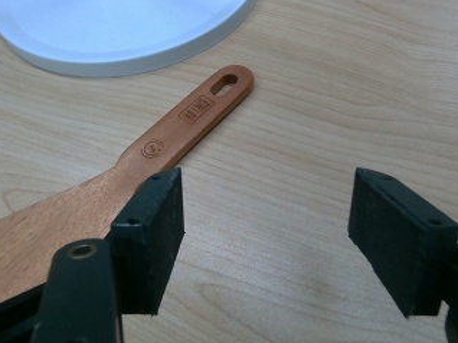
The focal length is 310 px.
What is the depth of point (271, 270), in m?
0.14
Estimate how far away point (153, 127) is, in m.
0.17
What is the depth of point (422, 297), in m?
0.07
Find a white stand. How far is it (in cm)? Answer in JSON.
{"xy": [82, 36], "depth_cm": 20.9}
